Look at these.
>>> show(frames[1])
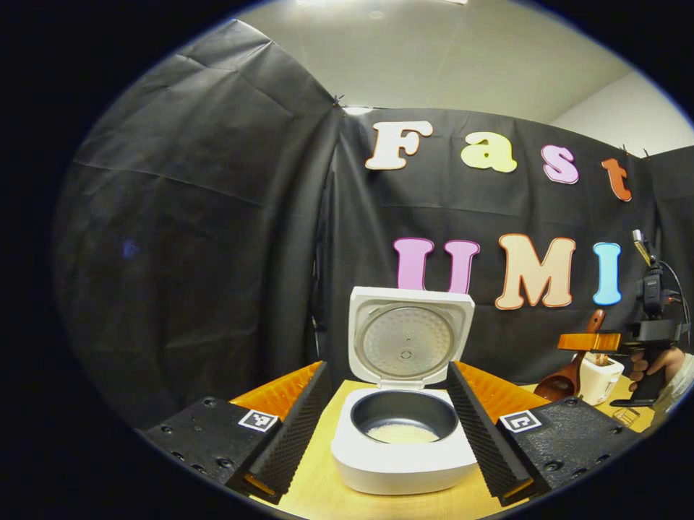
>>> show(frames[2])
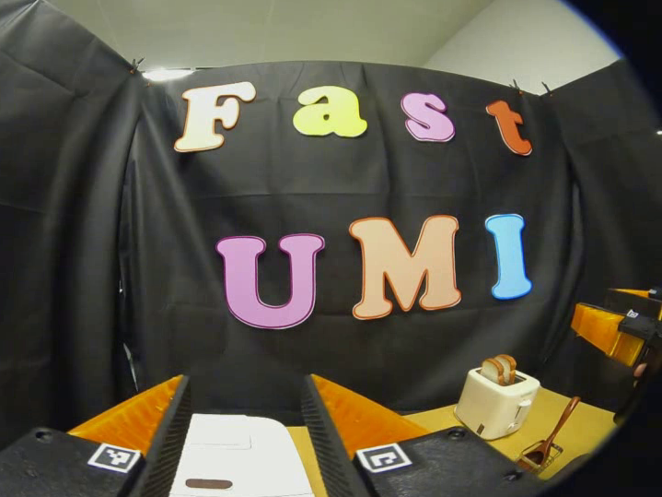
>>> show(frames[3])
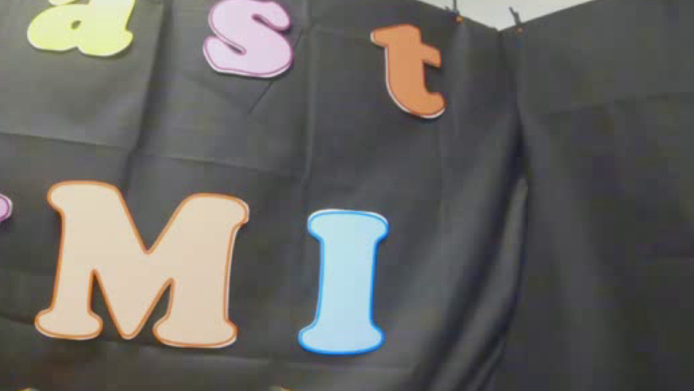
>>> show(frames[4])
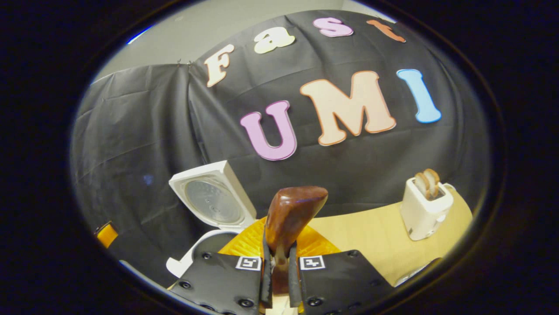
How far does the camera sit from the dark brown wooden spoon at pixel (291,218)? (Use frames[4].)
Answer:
Estimated at 7.3cm.
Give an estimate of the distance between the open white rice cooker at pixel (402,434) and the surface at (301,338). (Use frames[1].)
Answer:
approx 50.7cm
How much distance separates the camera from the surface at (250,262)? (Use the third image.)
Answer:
Its depth is about 80.8cm.
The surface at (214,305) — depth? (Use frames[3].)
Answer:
Around 74.9cm.
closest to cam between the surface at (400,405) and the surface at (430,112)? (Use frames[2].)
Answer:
The surface at (400,405) sits closer.
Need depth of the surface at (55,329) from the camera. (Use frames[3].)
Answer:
I'd estimate 59.6cm.
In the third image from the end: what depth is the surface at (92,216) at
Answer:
It's roughly 57.9cm from the lens.
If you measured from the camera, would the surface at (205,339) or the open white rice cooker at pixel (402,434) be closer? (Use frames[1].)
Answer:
The open white rice cooker at pixel (402,434), I think.
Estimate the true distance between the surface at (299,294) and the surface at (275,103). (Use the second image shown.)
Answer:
It's about 70.7cm.
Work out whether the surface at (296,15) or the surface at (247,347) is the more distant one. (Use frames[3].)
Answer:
My answer is the surface at (296,15).
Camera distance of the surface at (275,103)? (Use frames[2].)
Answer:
I'd estimate 87.6cm.
